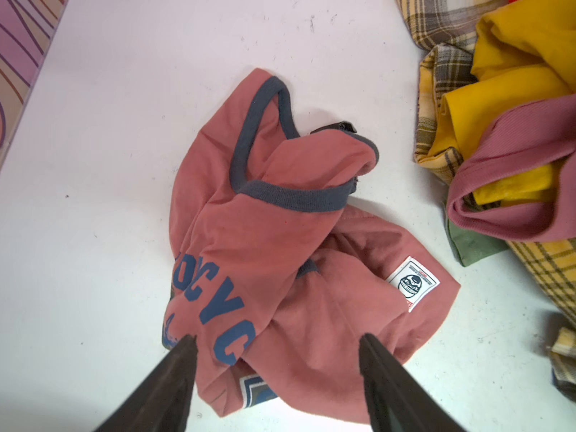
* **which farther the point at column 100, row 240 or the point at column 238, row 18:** point at column 238, row 18
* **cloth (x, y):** column 266, row 231
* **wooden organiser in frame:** No
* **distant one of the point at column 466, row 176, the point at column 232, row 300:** point at column 466, row 176
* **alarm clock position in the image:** Not in this picture
